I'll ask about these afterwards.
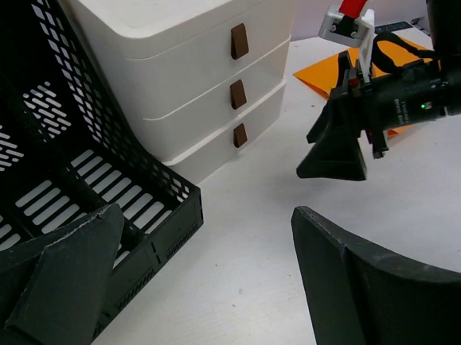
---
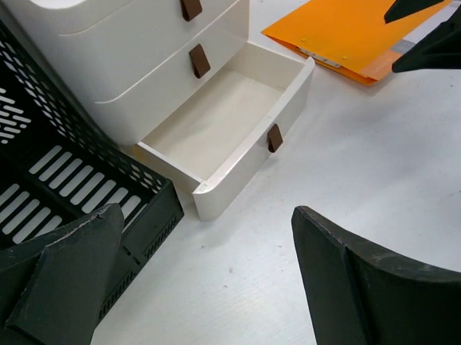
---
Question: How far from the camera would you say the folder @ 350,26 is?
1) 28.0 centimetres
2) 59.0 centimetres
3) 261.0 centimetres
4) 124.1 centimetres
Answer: 2)

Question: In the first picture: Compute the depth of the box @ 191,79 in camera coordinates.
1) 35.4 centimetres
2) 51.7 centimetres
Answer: 1)

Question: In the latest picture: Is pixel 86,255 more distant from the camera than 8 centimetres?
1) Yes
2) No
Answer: 1)

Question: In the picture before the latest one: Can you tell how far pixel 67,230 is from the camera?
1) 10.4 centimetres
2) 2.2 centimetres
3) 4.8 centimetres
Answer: 1)

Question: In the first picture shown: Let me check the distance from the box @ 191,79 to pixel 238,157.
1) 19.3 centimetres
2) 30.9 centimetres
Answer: 1)

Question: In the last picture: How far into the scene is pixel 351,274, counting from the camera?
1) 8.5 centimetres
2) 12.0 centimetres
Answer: 1)

